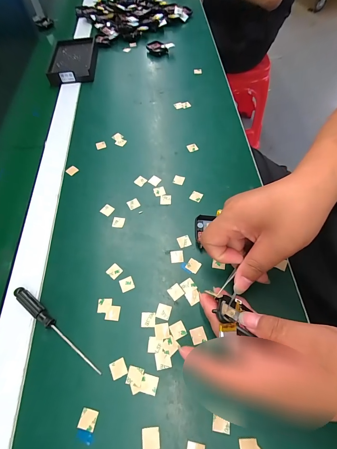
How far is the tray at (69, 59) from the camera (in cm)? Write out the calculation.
Opposite edges: (50, 63), (96, 63)
True size across the line of sight ≈ 10.1 cm
Size in the image = 96 − 50 = 46 px
Focal length ≈ 240 px
Distance = focal length × true size / size in the image = 240 × 10.1 / 46 = 52.7 cm
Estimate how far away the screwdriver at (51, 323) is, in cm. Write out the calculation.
Opposite edges: (15, 289), (101, 374)
True size across the line of sight ≈ 12.9 cm
Size in the image = √((101 − 15)² + (374 − 289)²) = 121 px
Distance = focal length × true size / size in the image = 240 × 12.9 / 121 = 25.6 cm
